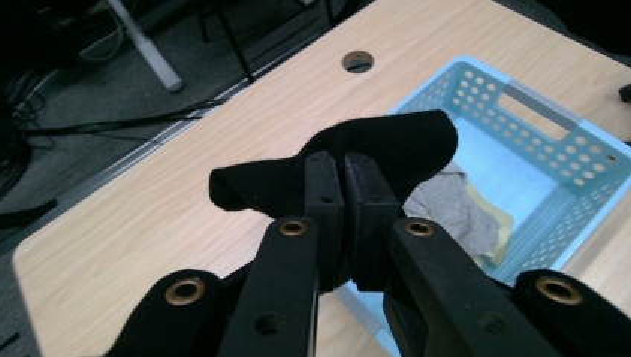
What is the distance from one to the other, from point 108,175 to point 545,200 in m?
1.393

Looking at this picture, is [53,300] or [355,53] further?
[355,53]

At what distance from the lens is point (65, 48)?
1529 millimetres

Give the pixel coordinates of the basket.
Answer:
[522, 112]

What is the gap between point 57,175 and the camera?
128.7 centimetres

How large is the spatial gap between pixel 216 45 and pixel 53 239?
4.274 ft

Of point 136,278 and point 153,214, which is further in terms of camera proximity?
point 153,214

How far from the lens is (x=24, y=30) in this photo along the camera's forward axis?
135.5cm

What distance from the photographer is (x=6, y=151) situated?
1251 mm

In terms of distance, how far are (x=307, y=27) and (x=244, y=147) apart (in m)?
1.197

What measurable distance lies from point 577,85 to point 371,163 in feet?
1.632

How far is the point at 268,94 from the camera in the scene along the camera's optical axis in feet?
1.643

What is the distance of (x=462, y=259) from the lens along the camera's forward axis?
2.59 inches

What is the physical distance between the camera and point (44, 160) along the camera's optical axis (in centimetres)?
132.8

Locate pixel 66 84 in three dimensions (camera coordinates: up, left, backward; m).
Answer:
(0.443, 1.171, -1.515)

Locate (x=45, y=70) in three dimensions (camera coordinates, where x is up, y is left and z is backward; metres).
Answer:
(0.515, 1.291, -1.542)

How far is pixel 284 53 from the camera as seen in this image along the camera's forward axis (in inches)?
55.74

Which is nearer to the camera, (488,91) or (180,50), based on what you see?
(488,91)
